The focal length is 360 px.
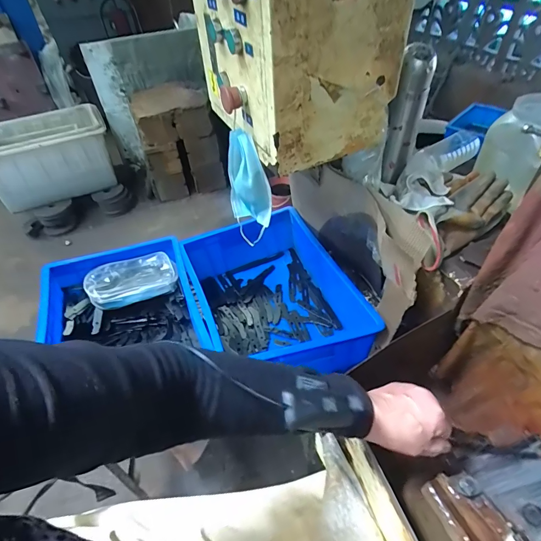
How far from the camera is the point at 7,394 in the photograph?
0.612 ft

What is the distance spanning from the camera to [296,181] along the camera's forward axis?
0.832 m

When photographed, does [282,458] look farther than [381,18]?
Yes

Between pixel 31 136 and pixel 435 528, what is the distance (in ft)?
7.632

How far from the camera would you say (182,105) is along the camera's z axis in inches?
76.86

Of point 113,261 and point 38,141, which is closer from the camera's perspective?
point 113,261

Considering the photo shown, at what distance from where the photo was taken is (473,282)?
0.545 metres

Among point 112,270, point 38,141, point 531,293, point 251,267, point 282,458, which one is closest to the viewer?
point 531,293

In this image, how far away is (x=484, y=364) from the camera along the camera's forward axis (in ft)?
1.684

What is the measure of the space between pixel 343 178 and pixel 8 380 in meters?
0.598

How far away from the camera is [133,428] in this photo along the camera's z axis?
25.9cm

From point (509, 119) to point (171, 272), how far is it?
74.4 cm

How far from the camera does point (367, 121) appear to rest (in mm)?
539

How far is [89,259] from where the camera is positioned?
2.719 feet

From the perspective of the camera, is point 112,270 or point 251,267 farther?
point 251,267

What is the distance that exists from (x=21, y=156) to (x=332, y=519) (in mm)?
2150

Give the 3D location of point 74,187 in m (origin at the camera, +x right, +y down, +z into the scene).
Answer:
(-1.114, -0.469, 2.023)

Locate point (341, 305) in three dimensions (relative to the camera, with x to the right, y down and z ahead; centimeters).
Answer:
(14.2, 7.1, 71.4)

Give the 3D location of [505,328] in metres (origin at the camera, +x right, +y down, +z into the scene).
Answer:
(0.304, 0.075, 0.462)

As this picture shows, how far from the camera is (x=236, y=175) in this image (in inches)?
24.78

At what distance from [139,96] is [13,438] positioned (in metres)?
2.195

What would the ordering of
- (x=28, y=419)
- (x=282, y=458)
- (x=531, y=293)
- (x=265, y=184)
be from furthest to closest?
(x=282, y=458) > (x=265, y=184) > (x=531, y=293) > (x=28, y=419)

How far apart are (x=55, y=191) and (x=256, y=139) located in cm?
190.0
